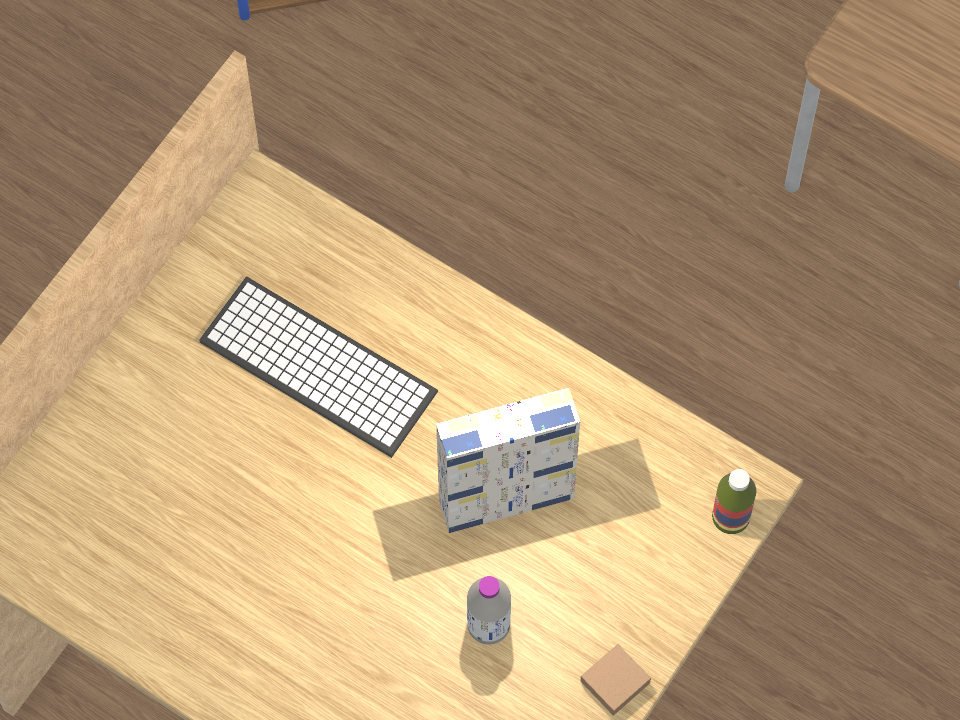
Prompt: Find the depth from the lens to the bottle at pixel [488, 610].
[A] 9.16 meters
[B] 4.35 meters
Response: B

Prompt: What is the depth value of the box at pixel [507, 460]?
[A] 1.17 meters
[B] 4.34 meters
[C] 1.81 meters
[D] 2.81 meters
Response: B

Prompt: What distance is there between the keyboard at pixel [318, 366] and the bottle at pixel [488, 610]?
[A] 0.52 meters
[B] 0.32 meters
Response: A

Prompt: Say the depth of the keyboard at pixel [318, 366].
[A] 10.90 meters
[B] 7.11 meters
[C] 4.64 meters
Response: C

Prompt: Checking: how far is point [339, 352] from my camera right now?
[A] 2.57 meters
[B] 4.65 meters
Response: B

